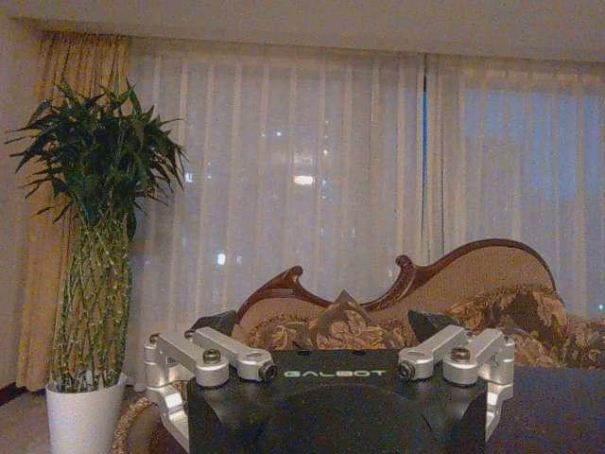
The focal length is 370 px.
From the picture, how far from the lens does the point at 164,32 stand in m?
2.38

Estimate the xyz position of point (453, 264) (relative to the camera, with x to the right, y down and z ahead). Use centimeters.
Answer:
(78.3, 17.3, 195.7)

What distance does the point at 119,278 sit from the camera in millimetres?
1807

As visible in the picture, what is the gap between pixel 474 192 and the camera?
8.619 ft

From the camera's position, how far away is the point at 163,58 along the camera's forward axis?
8.411 feet

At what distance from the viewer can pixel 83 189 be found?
1.66 m

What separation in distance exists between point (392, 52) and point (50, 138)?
217.1 cm

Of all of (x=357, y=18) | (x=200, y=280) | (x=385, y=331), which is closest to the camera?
(x=385, y=331)

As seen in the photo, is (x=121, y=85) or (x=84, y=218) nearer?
(x=84, y=218)

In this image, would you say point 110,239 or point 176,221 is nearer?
point 110,239

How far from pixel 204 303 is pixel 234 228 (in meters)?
0.54

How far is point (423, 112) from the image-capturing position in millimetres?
2640

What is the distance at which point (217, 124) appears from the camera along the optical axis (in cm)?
256.4

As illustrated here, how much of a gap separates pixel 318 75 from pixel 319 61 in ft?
0.34

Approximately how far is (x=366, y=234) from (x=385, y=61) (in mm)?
1226

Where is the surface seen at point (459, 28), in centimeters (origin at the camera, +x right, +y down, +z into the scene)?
(91.4, -119.0, 217.5)

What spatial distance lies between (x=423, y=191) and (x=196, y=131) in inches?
64.34

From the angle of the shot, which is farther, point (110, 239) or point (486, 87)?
point (486, 87)

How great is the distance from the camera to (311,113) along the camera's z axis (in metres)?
2.58

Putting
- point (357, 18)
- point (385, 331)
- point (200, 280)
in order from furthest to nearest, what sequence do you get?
point (200, 280)
point (357, 18)
point (385, 331)

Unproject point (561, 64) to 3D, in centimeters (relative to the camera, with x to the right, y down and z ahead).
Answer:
(188.5, -121.9, 271.0)

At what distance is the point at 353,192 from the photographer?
2.57m

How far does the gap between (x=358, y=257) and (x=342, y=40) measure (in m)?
1.43
